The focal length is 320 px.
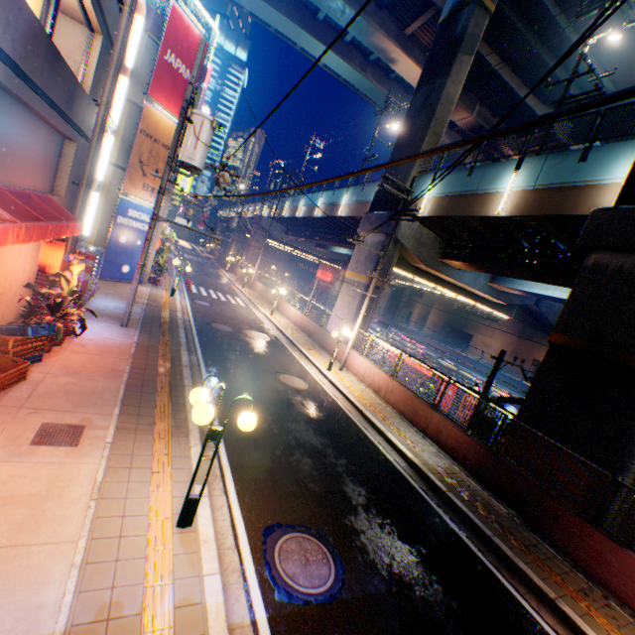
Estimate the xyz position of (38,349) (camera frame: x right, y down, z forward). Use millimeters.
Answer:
(-6553, 757, 7449)

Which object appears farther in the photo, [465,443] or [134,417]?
[465,443]

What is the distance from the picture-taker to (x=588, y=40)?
13125 mm

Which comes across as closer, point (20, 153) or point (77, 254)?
point (20, 153)

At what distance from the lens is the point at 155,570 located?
13.4ft

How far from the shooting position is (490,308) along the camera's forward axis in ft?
87.2

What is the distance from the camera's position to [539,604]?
6086 mm

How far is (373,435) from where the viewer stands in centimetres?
1075

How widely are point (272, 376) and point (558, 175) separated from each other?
13.6 m

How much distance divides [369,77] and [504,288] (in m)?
23.8

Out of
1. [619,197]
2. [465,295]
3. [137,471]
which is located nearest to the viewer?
[137,471]

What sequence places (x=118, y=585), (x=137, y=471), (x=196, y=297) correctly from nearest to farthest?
(x=118, y=585)
(x=137, y=471)
(x=196, y=297)

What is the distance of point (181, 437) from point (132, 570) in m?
2.93

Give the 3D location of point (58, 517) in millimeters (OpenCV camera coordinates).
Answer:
(-3505, 2701, 4289)

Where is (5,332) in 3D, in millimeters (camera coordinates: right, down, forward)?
(-6745, 332, 6863)

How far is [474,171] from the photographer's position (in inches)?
619

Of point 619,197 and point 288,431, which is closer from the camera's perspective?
point 288,431

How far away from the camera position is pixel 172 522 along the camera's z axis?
4.81 metres

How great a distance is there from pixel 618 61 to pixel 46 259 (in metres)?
33.8

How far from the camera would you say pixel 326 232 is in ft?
119

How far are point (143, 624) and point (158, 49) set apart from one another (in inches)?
806

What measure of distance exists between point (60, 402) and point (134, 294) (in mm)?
5705

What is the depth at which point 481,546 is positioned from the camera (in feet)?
23.5
